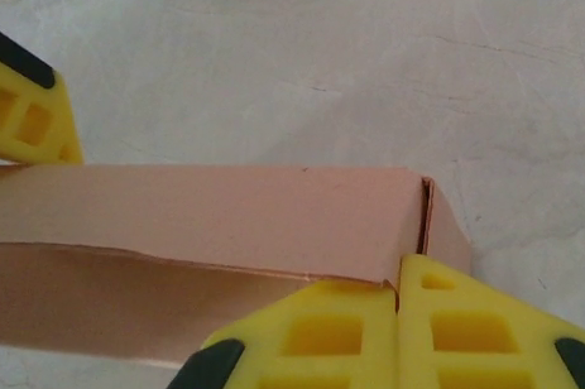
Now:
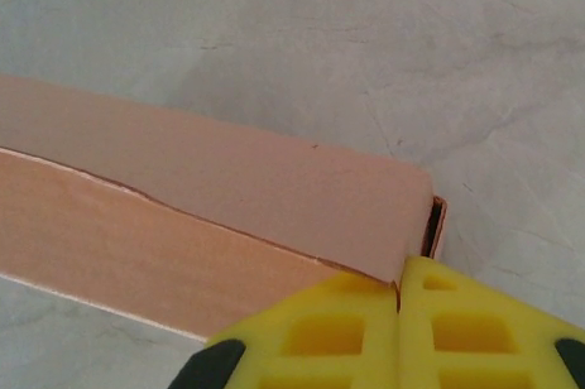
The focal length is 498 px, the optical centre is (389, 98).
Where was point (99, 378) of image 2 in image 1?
[122, 377]
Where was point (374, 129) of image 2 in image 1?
[455, 199]
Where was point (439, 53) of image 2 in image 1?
[538, 139]
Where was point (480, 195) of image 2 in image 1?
[555, 296]
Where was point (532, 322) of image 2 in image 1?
on the gripper
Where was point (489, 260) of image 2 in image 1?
hidden
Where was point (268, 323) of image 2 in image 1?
on the gripper
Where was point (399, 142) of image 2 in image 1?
[478, 217]
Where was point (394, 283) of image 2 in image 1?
on the gripper
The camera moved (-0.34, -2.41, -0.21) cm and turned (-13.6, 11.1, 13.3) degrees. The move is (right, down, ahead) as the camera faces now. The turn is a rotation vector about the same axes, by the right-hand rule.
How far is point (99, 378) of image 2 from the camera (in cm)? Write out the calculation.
Same point in image 1: (122, 377)
Lens distortion: small
With the camera's turn undone = (122, 377) rotated by (13.6, -11.1, -13.3) degrees = (86, 322)
Parallax in y = 322 - 378 = -56 px
Pixels from centre = 322 - 98 = 224 px
Depth = (focal length × move down - pixels from centre × move ahead) / parallax = (498 × (-2.41) - 224 × (-0.21)) / (-56) = (-1200.18 - (-47.04)) / (-56) = -1153.14 / (-56) = 20.6 cm
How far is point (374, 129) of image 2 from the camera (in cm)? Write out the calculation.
Same point in image 1: (455, 199)
Lens distortion: small
With the camera's turn undone = (455, 199) rotated by (13.6, -11.1, -13.3) degrees = (366, 73)
Parallax in y = 73 - 129 = -56 px
Pixels from centre = 73 - 98 = -25 px
Depth = (focal length × move down - pixels from centre × move ahead) / parallax = (498 × (-2.41) - (-25) × (-0.21)) / (-56) = (-1200.18 - 5.25) / (-56) = -1205.43 / (-56) = 21.5 cm
